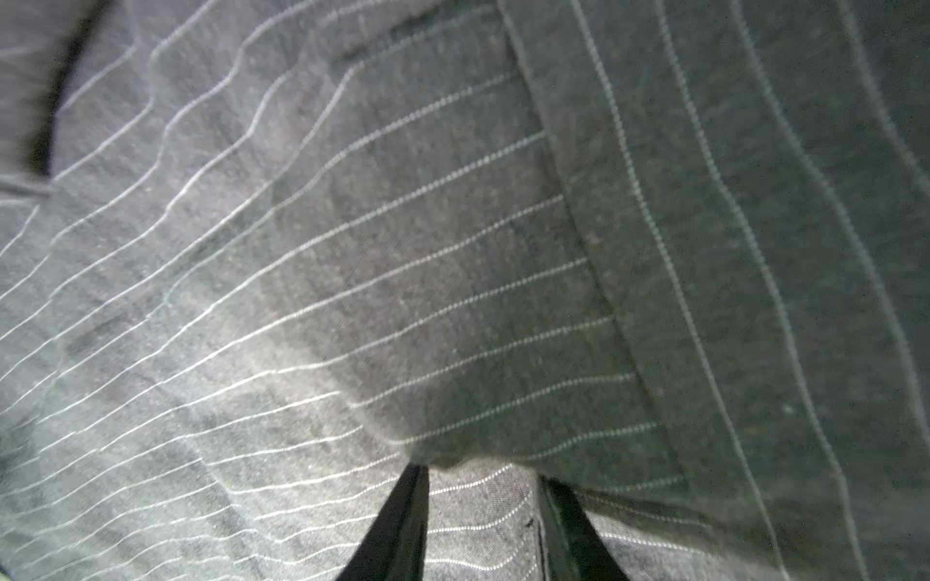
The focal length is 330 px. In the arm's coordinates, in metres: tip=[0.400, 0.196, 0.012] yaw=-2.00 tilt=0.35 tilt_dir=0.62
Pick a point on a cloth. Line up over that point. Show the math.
Cloth: at (505, 240)
Spot straight below the gripper: (475, 467)
Gap right in the image ≈ 0.008 m
Gap up in the image ≈ 0.063 m
Image right, in the arm's axes = (cos(yaw), sin(yaw)) = (cos(-2.00), sin(-2.00)) = (-0.416, -0.909)
Image up, in the arm's axes = (-sin(yaw), cos(yaw)) = (0.909, -0.416)
Move = gap right × image right + gap up × image up = 0.008 × (-0.416, -0.909) + 0.063 × (0.909, -0.416) = (0.054, -0.033) m
Target = tip + move = (0.400, 0.196) + (0.054, -0.033) = (0.454, 0.163) m
Length of the move = √(0.054² + (-0.033)²) = 0.063 m
Lined up before moving (within 0.02 m)? 0.063 ≥ 0.02, so no
